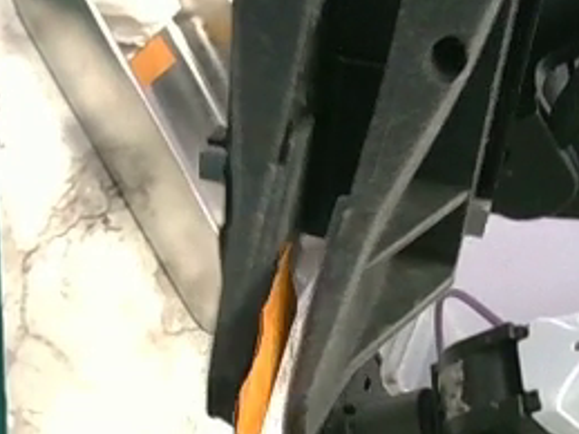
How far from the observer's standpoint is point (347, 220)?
0.571ft

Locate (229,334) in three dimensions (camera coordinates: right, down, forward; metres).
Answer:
(-0.012, 0.023, 0.169)

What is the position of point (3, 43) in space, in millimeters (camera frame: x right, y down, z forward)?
(-139, -82, 438)

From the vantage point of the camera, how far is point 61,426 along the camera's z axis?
0.38m

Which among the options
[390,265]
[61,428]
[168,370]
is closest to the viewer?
[390,265]

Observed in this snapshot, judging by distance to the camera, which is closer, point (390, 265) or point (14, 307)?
point (390, 265)

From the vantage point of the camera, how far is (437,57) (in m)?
0.18

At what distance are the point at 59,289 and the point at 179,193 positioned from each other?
3.54 inches

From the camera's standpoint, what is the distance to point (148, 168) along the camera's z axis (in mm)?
466

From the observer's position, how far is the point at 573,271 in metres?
0.82

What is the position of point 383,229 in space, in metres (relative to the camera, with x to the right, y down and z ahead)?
(0.019, 0.003, 0.180)

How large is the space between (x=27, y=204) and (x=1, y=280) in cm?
4.7

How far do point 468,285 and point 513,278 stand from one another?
4.5 centimetres

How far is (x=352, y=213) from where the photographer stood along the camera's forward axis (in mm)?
174

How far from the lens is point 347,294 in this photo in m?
0.17

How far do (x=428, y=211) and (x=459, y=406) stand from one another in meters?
0.36

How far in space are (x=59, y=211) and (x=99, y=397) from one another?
0.302 ft

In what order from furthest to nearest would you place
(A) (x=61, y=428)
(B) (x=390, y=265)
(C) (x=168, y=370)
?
(C) (x=168, y=370), (A) (x=61, y=428), (B) (x=390, y=265)

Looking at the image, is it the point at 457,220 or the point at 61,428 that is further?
the point at 61,428

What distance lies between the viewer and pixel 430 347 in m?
0.79

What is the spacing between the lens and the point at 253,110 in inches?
7.15
